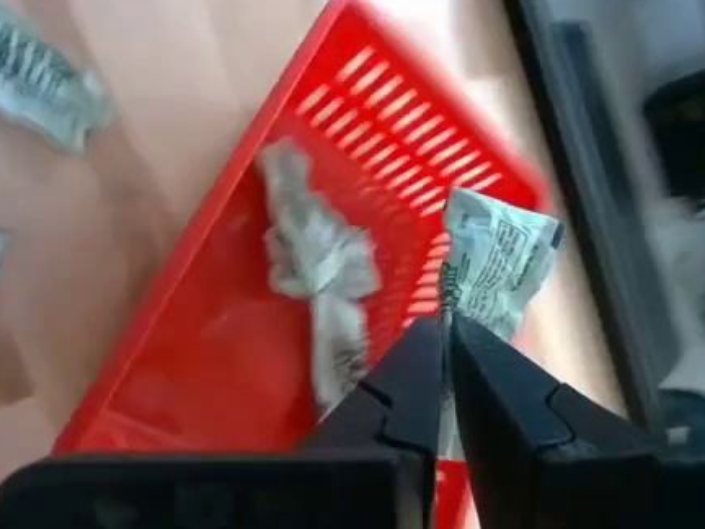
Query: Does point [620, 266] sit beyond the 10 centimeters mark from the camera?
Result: yep
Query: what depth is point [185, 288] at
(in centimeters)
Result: ~17.7 centimeters
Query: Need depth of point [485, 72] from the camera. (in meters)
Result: ~0.287 meters
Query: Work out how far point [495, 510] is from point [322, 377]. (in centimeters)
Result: ~11.6 centimeters
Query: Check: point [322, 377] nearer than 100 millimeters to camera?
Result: nope
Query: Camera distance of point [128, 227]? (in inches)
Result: ~6.8 inches
